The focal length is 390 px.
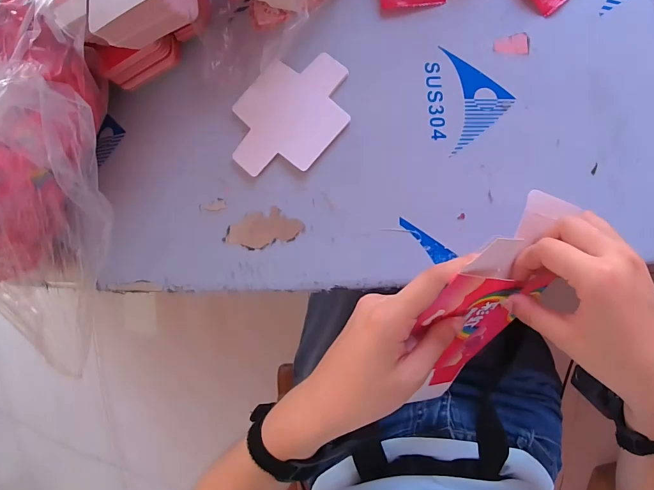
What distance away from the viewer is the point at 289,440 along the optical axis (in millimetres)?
240

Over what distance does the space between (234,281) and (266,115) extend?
5.95 inches

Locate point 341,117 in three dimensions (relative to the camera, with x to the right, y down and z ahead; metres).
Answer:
(0.011, -0.110, 0.329)

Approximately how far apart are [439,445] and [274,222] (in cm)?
26.1

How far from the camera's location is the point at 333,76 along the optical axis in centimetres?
32.8

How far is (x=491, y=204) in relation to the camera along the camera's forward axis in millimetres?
317

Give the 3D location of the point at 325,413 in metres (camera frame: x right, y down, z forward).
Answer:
(-0.003, 0.105, 0.229)

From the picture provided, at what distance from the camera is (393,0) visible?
1.028 feet

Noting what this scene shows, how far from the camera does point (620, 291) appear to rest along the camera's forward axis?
15.5 cm

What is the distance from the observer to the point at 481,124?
31.5 cm

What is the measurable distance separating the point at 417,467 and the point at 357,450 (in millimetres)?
61

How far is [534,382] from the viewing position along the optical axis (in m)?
0.41

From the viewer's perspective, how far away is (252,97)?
1.105ft

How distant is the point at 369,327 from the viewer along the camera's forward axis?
21.3cm

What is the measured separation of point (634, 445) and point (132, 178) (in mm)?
495

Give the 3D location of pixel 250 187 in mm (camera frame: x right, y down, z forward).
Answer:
(-69, -50, 344)

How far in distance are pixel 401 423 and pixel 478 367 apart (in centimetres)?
10.0
